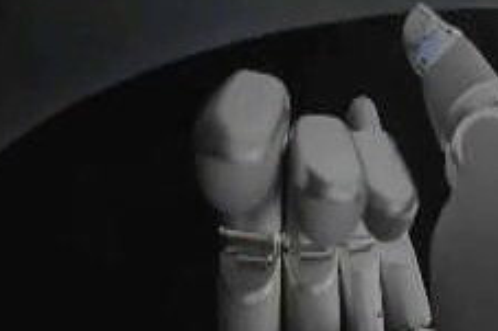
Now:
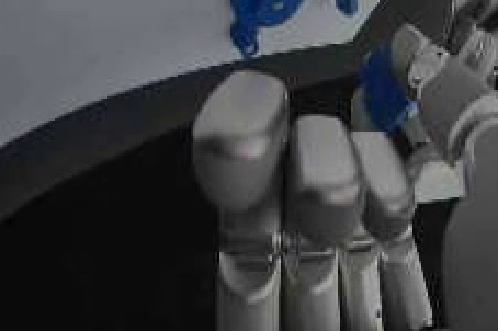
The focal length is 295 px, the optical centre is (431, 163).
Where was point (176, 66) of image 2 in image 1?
out of view
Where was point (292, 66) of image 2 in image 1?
out of view
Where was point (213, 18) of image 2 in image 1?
out of view
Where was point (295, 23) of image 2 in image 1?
out of view
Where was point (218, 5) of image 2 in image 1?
out of view
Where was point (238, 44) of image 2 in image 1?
out of view
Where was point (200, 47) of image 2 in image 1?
out of view
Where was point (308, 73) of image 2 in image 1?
out of view
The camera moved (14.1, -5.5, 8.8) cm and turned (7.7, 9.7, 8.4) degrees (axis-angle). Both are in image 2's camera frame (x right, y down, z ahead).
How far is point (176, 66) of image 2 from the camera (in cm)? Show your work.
Same point in image 1: out of view, so can't triangulate
Depth by eye ≈ 17.1 cm
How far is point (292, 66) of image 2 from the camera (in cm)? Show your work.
Same point in image 1: out of view, so can't triangulate
Depth by eye ≈ 31.4 cm
